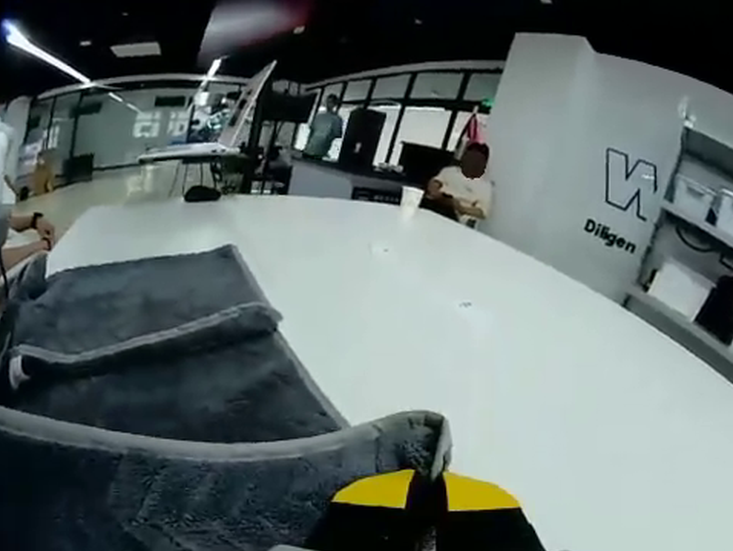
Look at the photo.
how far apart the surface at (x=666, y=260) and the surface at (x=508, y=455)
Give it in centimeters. 213.8 centimeters or so.
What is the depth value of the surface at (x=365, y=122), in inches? About 111.0 inches from the camera.
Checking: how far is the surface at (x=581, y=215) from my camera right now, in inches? I'd say 85.7 inches.
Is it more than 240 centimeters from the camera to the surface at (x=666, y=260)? no
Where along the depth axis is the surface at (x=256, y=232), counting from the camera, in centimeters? 55.2 centimeters, roughly.
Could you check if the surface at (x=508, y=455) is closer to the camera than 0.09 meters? no
